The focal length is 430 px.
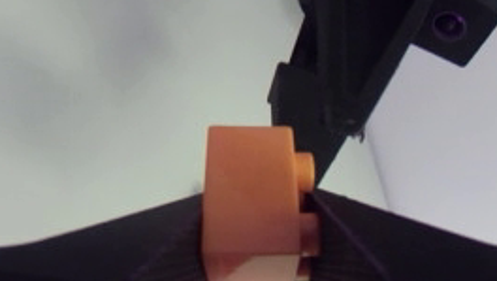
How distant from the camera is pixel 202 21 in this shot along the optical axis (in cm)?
45.9

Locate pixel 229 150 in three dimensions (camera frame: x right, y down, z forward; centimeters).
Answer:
(-0.5, 0.3, 11.3)

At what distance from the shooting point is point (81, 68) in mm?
273

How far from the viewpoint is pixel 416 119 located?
2.759 ft

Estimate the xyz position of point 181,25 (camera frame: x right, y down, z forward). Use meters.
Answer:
(-0.068, -0.114, 0.415)

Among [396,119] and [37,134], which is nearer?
[37,134]

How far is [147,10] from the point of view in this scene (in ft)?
1.219

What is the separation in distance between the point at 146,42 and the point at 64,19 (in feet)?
0.286

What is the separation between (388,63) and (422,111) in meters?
0.788

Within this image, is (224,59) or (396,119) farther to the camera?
(396,119)

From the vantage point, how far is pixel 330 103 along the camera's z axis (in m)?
0.116

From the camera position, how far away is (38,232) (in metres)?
0.198

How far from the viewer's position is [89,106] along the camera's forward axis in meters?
0.267

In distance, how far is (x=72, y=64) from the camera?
0.874 ft

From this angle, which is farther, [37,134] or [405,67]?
[405,67]

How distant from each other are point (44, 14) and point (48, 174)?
11.2 cm

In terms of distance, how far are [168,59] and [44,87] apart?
0.149m
